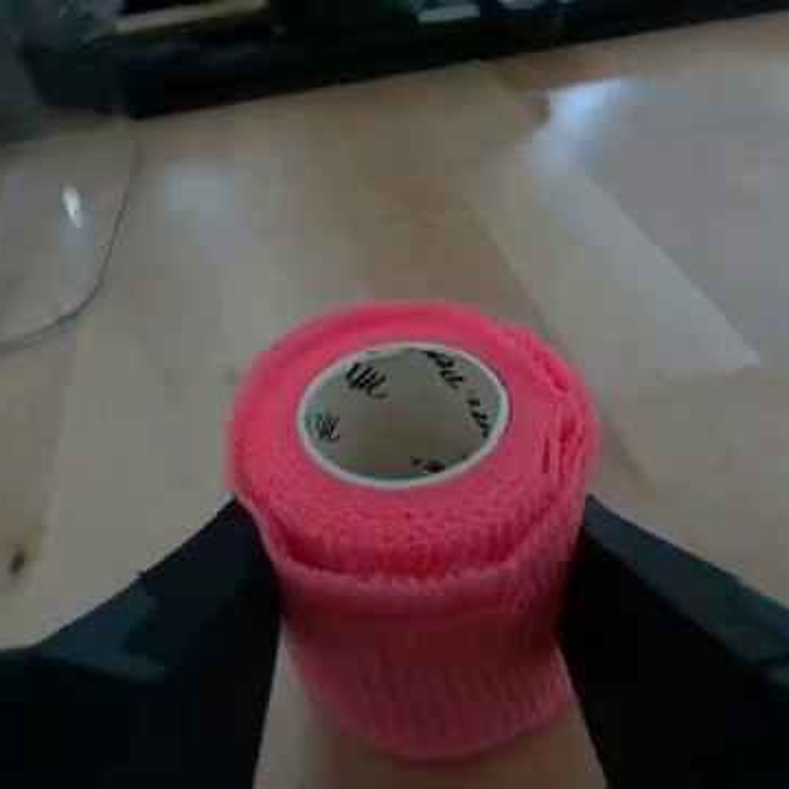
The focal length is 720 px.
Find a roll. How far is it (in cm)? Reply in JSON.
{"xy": [415, 426], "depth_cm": 10.5}
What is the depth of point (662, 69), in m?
0.307
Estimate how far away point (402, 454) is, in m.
0.107
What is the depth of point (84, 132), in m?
0.324
